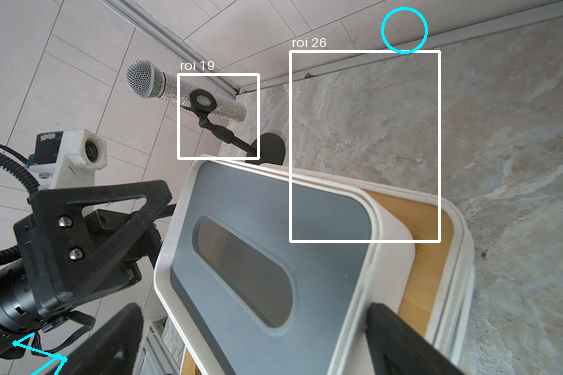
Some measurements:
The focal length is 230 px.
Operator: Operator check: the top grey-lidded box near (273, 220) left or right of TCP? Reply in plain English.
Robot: Measured against the claw, the top grey-lidded box near (273, 220) lies right.
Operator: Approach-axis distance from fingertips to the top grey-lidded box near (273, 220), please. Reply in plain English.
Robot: Along the gripper's pointing direction, the top grey-lidded box near (273, 220) lies ahead of the fingertips by 58 millimetres.
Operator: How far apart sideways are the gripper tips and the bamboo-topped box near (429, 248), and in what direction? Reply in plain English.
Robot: Compared with the fingertips, the bamboo-topped box near (429, 248) sits off to the side by 97 millimetres right.
